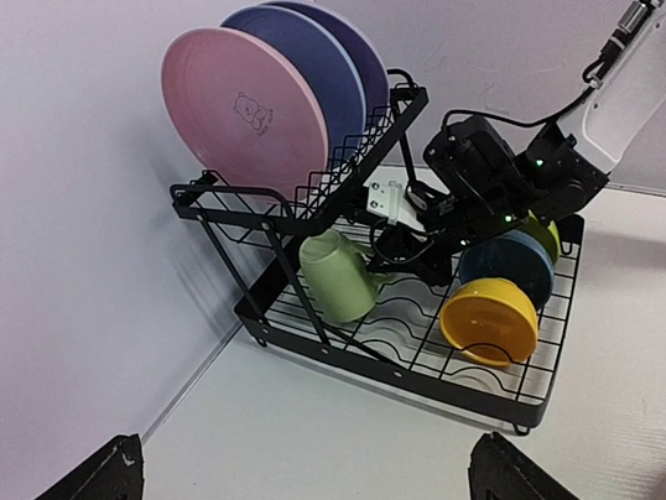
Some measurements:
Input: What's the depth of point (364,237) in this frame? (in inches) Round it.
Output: Roughly 26 in
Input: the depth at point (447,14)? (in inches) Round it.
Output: Roughly 24 in
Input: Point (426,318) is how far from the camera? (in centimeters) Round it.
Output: Roughly 52 cm
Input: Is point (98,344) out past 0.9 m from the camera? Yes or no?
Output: No
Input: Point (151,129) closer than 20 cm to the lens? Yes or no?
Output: No
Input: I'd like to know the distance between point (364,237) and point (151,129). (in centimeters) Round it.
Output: Roughly 35 cm
